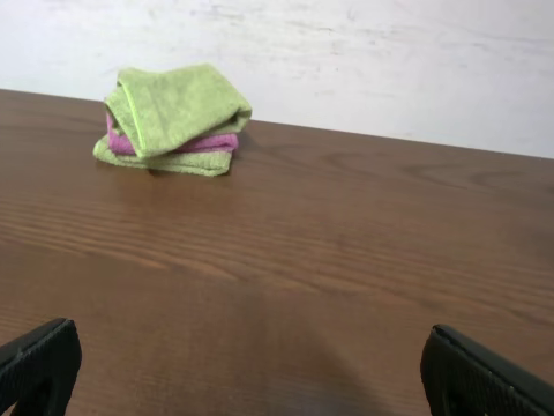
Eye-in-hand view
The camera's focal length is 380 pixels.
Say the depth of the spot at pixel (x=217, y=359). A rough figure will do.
around 26 centimeters

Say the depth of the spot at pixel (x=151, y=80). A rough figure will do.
around 43 centimeters

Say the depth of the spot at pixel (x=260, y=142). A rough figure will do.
around 56 centimeters

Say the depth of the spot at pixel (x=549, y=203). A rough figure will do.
around 51 centimeters

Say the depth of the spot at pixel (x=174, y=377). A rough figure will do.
around 25 centimeters

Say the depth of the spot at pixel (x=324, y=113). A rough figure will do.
around 64 centimeters

